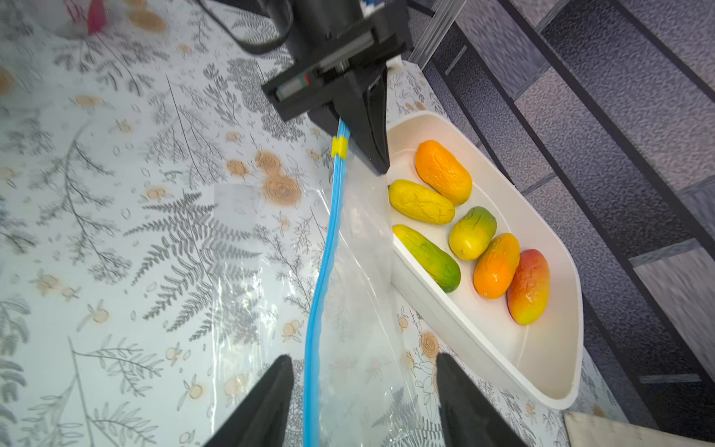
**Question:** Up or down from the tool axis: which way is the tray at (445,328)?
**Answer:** down

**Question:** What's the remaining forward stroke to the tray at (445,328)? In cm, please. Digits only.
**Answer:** 14.7

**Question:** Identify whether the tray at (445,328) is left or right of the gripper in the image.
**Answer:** right

